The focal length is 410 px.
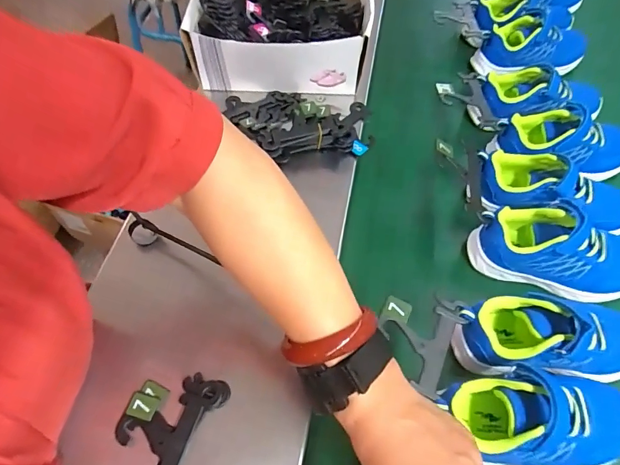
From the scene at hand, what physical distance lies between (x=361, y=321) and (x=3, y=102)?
0.763ft

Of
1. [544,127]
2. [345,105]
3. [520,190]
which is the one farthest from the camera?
[345,105]

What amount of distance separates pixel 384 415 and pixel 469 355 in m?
0.147

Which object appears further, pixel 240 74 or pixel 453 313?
pixel 240 74

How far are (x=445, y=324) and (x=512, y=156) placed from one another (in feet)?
0.779

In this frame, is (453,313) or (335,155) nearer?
(453,313)

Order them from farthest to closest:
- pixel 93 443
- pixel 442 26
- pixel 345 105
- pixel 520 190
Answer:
pixel 442 26
pixel 345 105
pixel 520 190
pixel 93 443

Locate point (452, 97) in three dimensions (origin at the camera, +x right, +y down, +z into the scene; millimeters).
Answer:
(182, -173, 524)

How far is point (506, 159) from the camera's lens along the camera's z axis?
48.0cm

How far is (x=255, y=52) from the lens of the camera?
51.5 cm

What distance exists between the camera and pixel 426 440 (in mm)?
262

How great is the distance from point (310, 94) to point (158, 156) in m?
0.388

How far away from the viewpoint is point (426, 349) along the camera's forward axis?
341 millimetres

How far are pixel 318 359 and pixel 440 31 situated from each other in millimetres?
617

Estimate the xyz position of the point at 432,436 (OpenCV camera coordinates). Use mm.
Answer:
(78, 129, 266)

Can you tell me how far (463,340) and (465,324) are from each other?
2.0 cm

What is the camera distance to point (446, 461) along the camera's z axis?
0.254 metres

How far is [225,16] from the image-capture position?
0.521 m

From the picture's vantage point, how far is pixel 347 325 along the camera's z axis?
0.274 meters

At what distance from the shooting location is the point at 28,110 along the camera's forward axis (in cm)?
18.8

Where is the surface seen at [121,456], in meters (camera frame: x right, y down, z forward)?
(-0.162, 0.193, 0.355)

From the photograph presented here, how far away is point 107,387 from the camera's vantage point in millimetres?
384

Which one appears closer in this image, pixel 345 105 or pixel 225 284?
pixel 225 284
